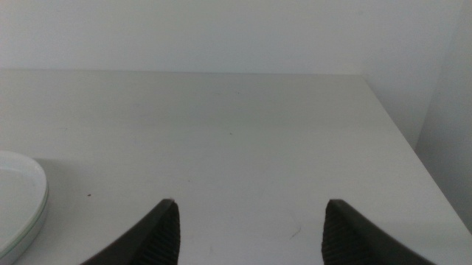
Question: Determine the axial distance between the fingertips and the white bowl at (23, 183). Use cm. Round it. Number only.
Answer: 21

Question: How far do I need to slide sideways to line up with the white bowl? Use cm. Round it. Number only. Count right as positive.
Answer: -23

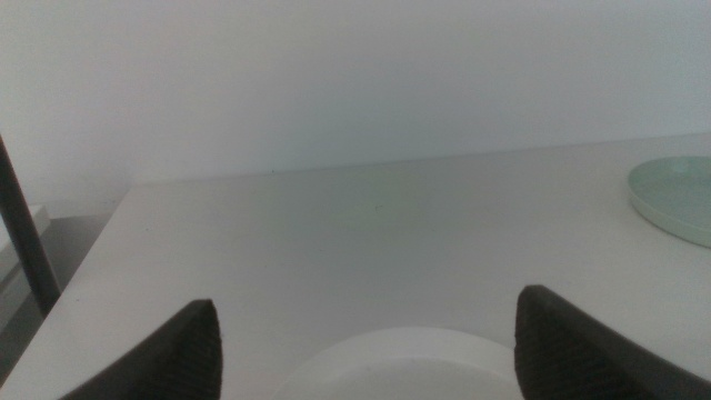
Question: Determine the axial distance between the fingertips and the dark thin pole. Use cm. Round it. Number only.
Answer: 28

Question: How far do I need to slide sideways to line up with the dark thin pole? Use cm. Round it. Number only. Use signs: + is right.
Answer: -27

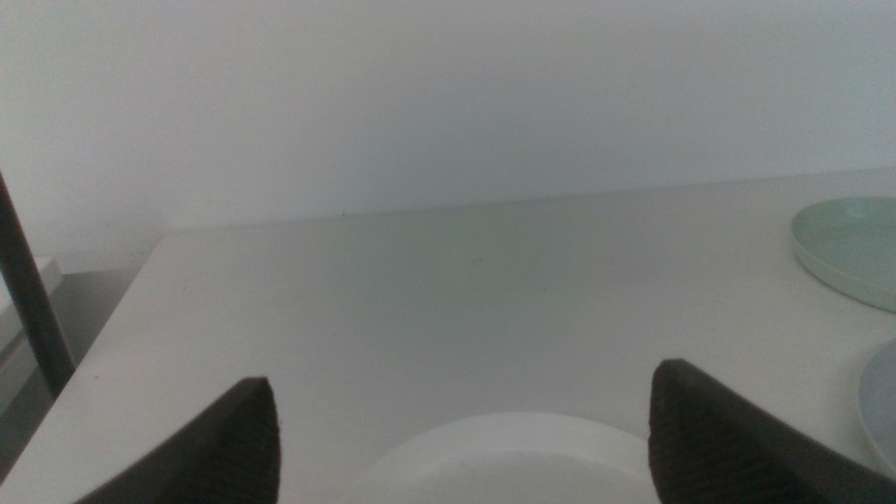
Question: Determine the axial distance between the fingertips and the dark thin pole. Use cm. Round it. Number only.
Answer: 28

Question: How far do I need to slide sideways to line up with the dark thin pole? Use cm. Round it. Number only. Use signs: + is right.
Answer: -27

